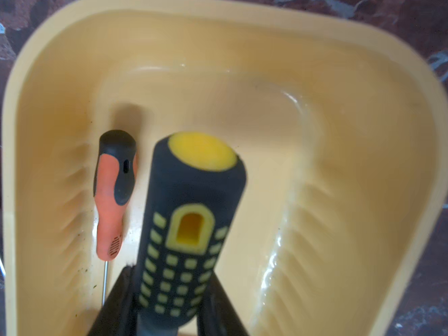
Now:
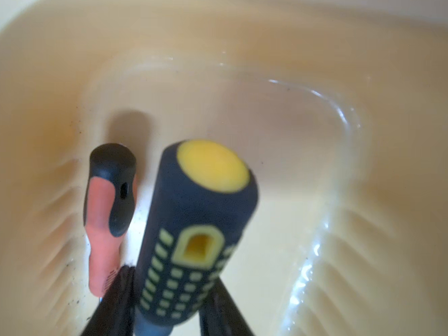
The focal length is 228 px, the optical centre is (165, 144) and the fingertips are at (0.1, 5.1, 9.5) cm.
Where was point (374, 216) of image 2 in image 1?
[331, 189]
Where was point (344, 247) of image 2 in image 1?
[308, 216]
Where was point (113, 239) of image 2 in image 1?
[117, 207]
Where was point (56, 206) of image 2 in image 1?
[71, 181]
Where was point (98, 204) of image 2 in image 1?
[105, 176]
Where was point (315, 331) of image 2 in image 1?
[287, 290]
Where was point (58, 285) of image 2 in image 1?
[69, 252]
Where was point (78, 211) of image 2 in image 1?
[89, 187]
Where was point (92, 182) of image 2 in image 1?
[101, 158]
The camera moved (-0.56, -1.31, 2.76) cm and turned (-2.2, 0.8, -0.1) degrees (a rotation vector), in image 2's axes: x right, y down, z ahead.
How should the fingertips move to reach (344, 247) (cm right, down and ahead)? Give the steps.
Match in image 1: (308, 216)
Lens distortion: small
With the camera's turn undone = (308, 216) rotated by (2.2, -0.8, 0.1) degrees = (302, 206)
Parallax in x = 302 - 344 = -42 px
Pixels from centre = 302 - 165 = 137 px
Depth = (focal length × move right - pixels from centre × move ahead) / parallax = (228 × (-0.56) - 137 × 2.76) / (-42) = (-127.68 - 378.12) / (-42) = -505.8 / (-42) = 12.0 cm
Right of the camera ≈ 9.5 cm
Down from the camera ≈ 5.0 cm
Offset = (right, down, depth) - fingertips = (9.5, 5.0, 12.0) - (0.1, 5.1, 9.5) = (9.4, -0.1, 2.5) cm
Between the fingers? no
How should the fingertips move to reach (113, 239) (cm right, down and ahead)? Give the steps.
Match in image 1: (117, 207)
Lens distortion: small
With the camera's turn undone = (117, 207) rotated by (2.2, -0.8, 0.1) degrees = (114, 198)
Parallax in y = 198 - 239 = -41 px
Pixels from centre = 198 - 144 = 54 px
Depth = (focal length × move down - pixels from centre × move ahead) / parallax = (228 × (-1.31) - 54 × 2.76) / (-41) = (-298.68 - 149.04) / (-41) = -447.72 / (-41) = 10.9 cm
Right of the camera ≈ -2.5 cm
Down from the camera ≈ 4.2 cm
Offset = (right, down, depth) - fingertips = (-2.5, 4.2, 10.9) - (0.1, 5.1, 9.5) = (-2.6, -0.9, 1.4) cm
Between the fingers? no
